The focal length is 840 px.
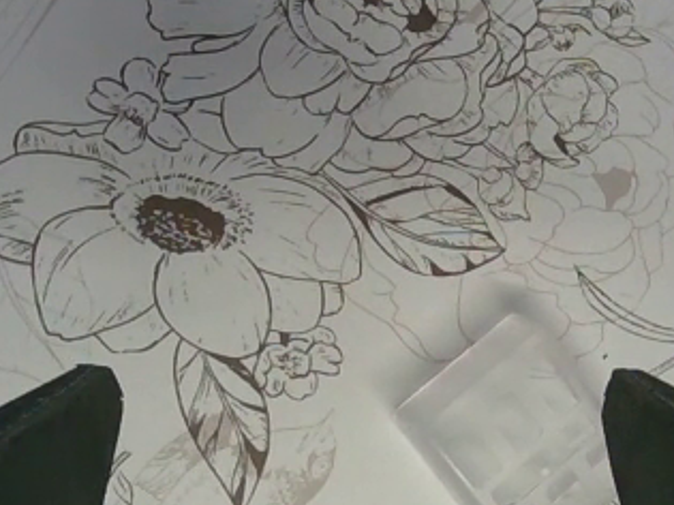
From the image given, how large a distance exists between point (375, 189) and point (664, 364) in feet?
0.367

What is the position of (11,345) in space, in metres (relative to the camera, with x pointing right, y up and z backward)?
(-0.083, -0.024, -0.217)

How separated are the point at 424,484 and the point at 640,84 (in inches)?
5.39

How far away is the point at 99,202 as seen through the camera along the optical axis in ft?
0.716

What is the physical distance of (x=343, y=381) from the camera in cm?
23.9

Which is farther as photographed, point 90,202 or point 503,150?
point 503,150

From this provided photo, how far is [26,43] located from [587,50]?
6.08 inches

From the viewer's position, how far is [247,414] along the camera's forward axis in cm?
23.3

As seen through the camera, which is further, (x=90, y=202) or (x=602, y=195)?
(x=602, y=195)

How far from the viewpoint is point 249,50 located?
0.732 ft

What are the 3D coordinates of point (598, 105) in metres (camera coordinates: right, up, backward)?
(0.078, 0.044, -0.248)

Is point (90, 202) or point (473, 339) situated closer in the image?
point (90, 202)

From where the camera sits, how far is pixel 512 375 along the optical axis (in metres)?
0.249

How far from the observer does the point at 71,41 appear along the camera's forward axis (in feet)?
0.699

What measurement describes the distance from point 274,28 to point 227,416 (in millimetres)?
105

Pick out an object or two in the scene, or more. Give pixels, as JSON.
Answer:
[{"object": "clear cover", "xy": [508, 431]}]

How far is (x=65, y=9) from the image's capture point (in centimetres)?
21.2

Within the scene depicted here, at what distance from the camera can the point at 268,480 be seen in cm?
23.6
